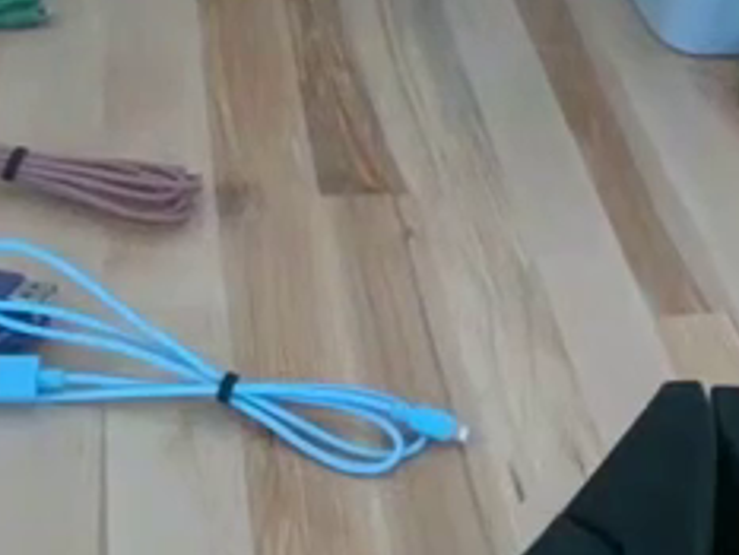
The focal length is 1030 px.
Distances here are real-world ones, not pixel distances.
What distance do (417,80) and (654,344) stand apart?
0.195m

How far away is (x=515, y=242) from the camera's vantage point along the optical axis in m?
0.467

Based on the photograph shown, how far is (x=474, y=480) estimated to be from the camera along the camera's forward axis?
38.2 cm

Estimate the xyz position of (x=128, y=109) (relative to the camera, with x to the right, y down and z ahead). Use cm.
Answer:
(-10.5, -7.7, 50.2)

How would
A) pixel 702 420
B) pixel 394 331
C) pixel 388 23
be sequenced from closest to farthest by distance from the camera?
1. pixel 702 420
2. pixel 394 331
3. pixel 388 23

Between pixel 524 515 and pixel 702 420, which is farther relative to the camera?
pixel 524 515

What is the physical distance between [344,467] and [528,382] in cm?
8.3

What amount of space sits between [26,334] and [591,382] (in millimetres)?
208

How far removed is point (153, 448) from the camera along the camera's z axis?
1.254ft

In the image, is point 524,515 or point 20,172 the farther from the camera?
point 20,172

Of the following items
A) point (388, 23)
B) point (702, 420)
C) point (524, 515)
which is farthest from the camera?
point (388, 23)

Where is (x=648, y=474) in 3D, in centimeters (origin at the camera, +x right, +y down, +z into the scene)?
(2.2, 1.6, 8.0)

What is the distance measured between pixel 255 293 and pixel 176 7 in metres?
0.199

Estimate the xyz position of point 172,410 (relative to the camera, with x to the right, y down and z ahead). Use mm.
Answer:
(-67, 47, 394)

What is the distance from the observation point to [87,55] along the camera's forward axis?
52.6cm

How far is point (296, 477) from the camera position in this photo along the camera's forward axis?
37.9 cm

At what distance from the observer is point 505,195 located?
1.602ft

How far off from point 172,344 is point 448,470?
10.9 centimetres

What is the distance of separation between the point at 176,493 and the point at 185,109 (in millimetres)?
202

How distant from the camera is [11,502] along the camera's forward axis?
366 mm

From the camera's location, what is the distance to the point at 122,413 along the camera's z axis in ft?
1.286

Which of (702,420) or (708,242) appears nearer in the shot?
(702,420)

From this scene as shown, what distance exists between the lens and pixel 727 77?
57.2 cm
